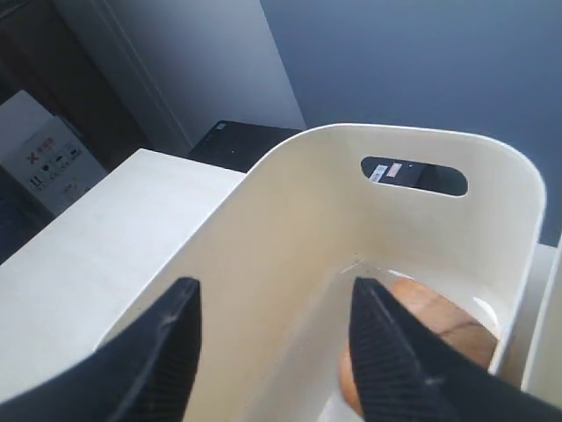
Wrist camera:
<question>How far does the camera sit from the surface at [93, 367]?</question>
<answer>About 7.4 cm.</answer>
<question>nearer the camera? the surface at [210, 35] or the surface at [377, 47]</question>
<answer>The surface at [377, 47].</answer>
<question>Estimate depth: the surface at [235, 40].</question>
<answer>About 106.3 cm.</answer>
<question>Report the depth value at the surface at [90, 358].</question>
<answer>About 7.7 cm.</answer>
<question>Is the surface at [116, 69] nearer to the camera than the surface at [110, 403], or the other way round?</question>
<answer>The surface at [110, 403].</answer>
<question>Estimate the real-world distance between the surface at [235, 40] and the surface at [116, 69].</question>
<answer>About 69.2 cm.</answer>
